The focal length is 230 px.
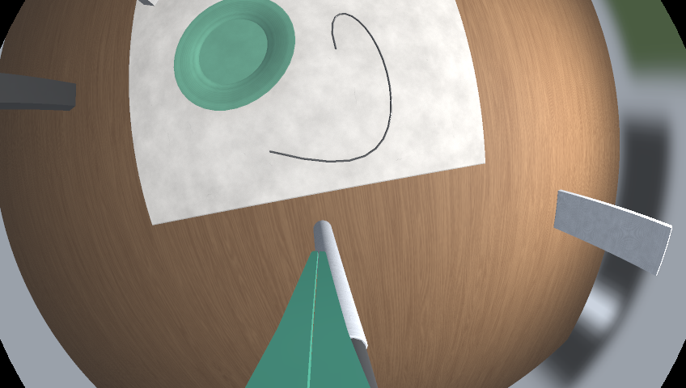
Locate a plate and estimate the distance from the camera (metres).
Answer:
(234,53), 0.284 metres

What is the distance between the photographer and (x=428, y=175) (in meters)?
1.158

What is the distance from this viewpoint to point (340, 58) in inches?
12.41

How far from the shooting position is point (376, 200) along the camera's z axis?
44.97 inches

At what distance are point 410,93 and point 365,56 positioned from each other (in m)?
0.094

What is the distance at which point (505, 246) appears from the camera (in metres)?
1.377

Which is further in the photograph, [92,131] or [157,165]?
[92,131]

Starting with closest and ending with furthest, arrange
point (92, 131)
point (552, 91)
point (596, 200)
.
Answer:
point (92, 131) → point (596, 200) → point (552, 91)

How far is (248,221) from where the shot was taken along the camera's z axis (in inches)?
42.05

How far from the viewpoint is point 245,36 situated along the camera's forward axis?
280 millimetres

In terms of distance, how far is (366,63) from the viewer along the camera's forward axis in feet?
1.057

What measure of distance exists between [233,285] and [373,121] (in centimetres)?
120.2

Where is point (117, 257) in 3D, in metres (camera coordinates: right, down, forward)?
(-1.492, 0.420, 0.973)

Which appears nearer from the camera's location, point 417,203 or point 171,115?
point 171,115

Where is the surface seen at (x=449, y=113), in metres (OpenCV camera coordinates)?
(0.186, -0.141, 0.359)

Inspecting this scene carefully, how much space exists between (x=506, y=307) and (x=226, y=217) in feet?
7.601

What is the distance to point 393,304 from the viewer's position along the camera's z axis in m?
1.310

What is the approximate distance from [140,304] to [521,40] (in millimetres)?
3332
